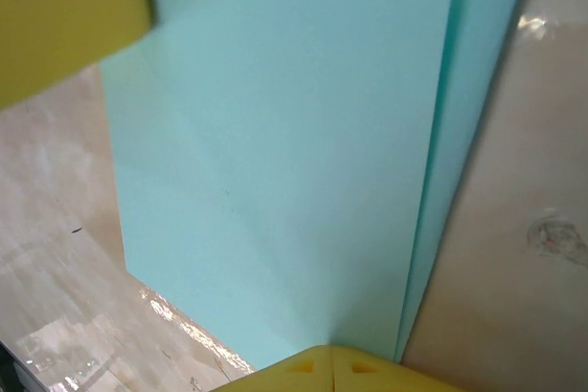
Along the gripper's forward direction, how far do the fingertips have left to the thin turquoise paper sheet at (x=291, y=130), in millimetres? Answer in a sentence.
In the gripper's forward direction, the gap from the tips to the thin turquoise paper sheet measures 6 millimeters.
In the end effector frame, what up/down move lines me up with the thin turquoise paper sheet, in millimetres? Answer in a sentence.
On the wrist cam picture, the thin turquoise paper sheet is away from where the fingers aim, vertically, by 53 millimeters up.
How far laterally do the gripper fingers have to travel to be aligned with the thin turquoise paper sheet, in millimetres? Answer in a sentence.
The lateral offset of the thin turquoise paper sheet from the gripper fingertips is 9 millimeters left.
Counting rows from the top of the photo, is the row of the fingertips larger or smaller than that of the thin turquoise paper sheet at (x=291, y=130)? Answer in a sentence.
The row number is larger for the fingertips.
